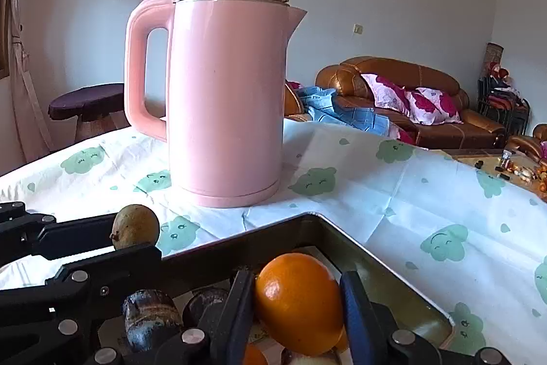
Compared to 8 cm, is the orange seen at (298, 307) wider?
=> no
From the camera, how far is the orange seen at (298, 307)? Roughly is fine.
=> Close to 10 cm.
